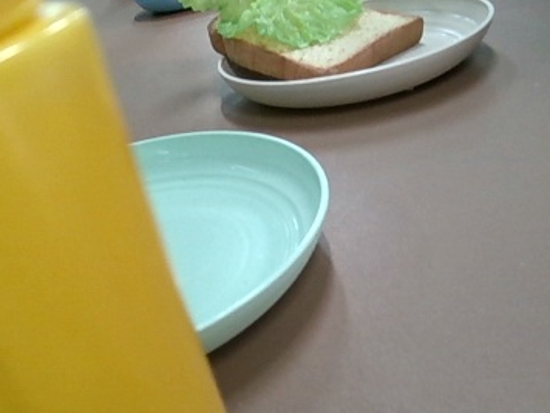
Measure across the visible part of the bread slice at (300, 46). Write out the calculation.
True size ≈ 15.3 cm
Edges: (218, 51), (420, 39)
Size in the image = √((420 - 218)² + (51 - 39)²) = 202 px
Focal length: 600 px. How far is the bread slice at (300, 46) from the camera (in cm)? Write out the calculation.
Distance = focal length × true size / size in the image = 600 × 15.3 / 202 = 45.4 cm
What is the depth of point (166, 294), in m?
0.092
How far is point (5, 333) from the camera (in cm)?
7.3
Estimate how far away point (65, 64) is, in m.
0.070
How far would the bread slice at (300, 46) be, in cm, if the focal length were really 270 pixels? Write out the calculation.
Distance = focal length × true size / size in the image = 270 × 15.3 / 202 = 20.5 cm
